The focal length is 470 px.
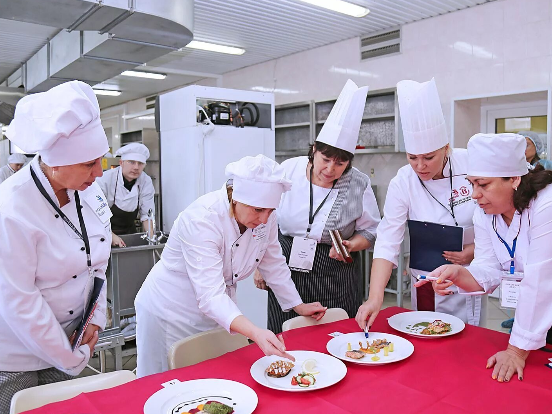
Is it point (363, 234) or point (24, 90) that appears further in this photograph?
point (24, 90)

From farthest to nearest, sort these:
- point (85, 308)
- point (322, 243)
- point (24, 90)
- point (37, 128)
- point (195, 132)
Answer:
point (24, 90), point (195, 132), point (322, 243), point (85, 308), point (37, 128)

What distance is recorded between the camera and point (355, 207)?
2482 mm

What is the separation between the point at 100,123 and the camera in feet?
5.35

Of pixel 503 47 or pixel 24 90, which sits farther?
pixel 24 90

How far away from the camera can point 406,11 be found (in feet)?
16.2

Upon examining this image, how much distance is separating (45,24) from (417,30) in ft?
12.5

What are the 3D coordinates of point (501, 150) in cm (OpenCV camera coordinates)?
(79, -20, 162)

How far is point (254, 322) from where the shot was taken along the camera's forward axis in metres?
4.12

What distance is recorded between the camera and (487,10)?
463 centimetres

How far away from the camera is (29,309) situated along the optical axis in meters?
1.51

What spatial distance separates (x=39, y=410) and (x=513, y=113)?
5027 millimetres

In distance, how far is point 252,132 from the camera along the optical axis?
422 cm

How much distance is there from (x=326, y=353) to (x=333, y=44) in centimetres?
536

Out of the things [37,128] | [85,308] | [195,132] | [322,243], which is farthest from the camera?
[195,132]

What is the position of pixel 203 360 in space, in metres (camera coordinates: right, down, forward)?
(-0.29, 0.60, 1.88)

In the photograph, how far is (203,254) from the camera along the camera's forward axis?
1.79 metres

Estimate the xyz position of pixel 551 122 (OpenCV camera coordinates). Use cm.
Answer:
(254, -78, 425)

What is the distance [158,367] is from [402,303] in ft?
10.8

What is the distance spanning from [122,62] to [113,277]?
2787 millimetres

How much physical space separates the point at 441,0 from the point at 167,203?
3.34 meters

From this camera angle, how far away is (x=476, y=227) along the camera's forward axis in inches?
78.1

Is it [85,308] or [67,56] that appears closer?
[85,308]
